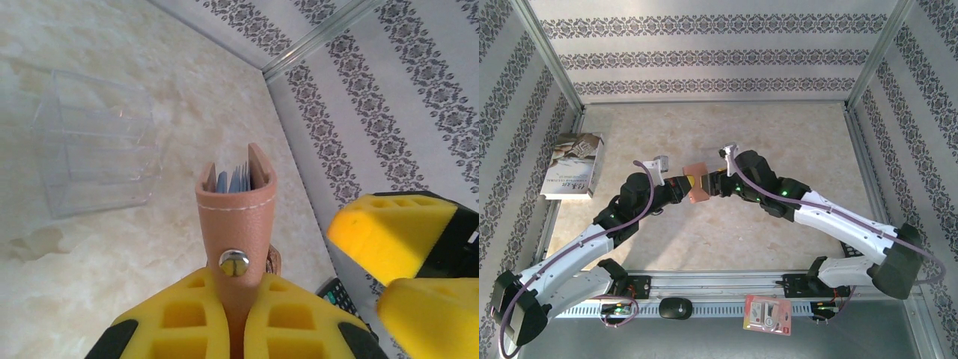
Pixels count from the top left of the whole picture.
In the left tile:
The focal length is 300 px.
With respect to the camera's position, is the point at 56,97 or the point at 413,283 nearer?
the point at 413,283

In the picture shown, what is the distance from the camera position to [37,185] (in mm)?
267

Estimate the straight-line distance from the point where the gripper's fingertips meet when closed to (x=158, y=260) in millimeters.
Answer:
261

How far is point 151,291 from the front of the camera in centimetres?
31.2

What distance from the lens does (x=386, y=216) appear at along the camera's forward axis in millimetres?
144

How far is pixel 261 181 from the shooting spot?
0.08 metres

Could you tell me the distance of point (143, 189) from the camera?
35.7 cm

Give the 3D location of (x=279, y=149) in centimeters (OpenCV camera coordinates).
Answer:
(10.9, -7.9, 71.4)

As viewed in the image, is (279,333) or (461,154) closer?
(279,333)

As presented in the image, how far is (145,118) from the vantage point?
1.334 ft

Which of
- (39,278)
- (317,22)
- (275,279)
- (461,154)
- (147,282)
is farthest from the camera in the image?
(317,22)

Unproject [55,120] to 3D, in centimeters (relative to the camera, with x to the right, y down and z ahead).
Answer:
(-18.7, -6.4, 30.5)

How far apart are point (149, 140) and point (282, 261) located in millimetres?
312

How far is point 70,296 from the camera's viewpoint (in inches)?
9.92

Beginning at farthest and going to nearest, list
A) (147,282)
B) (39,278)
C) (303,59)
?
(303,59)
(147,282)
(39,278)

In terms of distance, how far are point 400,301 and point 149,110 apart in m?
0.40

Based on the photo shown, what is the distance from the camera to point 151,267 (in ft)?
1.06

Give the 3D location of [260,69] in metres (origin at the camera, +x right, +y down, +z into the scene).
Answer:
(0.077, -0.338, 0.885)

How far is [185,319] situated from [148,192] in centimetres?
30.4

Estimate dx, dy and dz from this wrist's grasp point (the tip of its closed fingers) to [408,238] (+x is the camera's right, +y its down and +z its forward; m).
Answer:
(0.088, -0.005, 0.055)

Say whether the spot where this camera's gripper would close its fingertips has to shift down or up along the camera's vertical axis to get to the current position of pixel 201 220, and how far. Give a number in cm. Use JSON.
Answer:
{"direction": "up", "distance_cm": 2.5}

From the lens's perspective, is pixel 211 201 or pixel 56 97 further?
pixel 56 97

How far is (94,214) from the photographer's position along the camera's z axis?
29.8cm

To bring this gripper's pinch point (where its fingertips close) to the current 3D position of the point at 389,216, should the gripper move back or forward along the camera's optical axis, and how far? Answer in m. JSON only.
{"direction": "forward", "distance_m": 0.051}

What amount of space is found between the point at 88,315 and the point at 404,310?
0.847 ft

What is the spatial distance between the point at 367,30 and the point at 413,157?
344 mm

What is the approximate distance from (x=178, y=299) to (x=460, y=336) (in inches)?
3.05
